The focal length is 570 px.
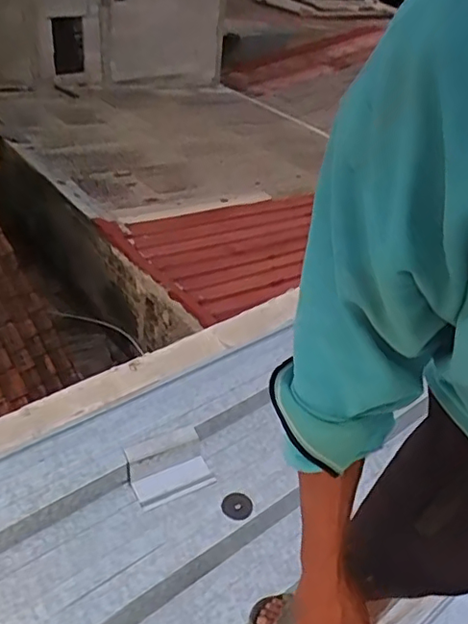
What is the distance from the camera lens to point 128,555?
4.292 ft

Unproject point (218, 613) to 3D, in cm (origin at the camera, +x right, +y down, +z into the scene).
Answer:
(-3.5, 69.1, 126.8)

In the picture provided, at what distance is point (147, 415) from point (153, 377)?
0.709 feet

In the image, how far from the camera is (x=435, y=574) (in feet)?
2.545

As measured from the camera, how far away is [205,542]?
4.357 feet

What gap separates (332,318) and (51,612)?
1.121 metres

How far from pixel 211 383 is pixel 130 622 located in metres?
0.744

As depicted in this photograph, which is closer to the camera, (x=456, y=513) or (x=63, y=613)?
(x=456, y=513)

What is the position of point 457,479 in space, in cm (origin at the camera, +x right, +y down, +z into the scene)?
(23.8, 17.8, 59.0)

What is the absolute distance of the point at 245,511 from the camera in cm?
140.9

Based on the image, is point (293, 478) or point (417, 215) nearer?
point (417, 215)

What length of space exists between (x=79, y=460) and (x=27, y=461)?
0.473ft

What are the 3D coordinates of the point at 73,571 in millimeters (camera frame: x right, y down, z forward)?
(-368, 596, 1281)

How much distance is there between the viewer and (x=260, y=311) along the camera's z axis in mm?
2210

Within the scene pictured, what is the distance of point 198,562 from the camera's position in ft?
4.303

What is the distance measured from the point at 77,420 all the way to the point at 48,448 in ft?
0.464

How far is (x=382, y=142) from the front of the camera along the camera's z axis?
284 millimetres

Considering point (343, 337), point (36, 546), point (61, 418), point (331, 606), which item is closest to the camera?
point (343, 337)

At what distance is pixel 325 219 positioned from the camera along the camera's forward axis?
0.353m

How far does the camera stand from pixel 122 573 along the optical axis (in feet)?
4.157

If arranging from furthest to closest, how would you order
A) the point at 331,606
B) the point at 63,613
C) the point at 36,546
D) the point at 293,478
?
the point at 293,478 → the point at 36,546 → the point at 63,613 → the point at 331,606

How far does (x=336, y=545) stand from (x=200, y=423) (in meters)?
1.121
